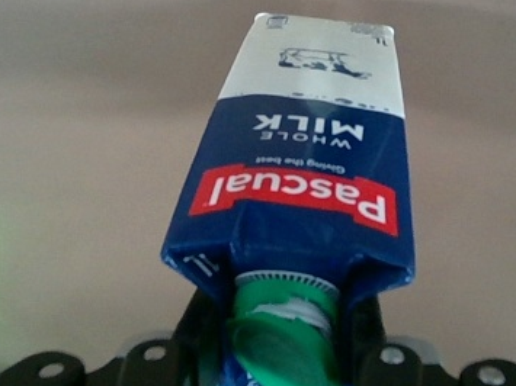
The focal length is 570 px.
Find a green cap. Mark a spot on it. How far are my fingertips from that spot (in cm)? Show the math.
Where the fingertips would meet: pixel (287, 330), depth ≈ 16.4 cm
Green cap: pixel (284, 351), depth ≈ 13.1 cm
Forward = object depth - fingertip depth = 13.1 - 16.4 = -3.3 cm
Right of the fingertips ≈ 0.1 cm
Down from the fingertips ≈ -0.8 cm
Total distance = √(forward² + right² + down²) = √((-3.3)² + 0.1² + (-0.8)²) = 3.4 cm
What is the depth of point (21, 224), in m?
0.495
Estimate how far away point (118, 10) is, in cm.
38.8
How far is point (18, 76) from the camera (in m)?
0.418
